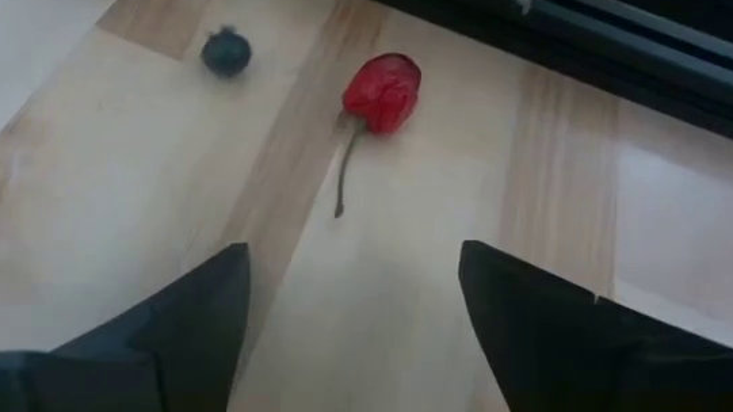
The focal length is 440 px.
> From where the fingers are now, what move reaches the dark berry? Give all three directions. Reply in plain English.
1.4 inches left, 1.8 inches up and 1.6 inches forward in the hand's frame.
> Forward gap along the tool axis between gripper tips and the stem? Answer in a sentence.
It's 1.1 inches.
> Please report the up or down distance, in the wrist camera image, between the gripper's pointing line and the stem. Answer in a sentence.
Shift 0.6 inches up to line up.
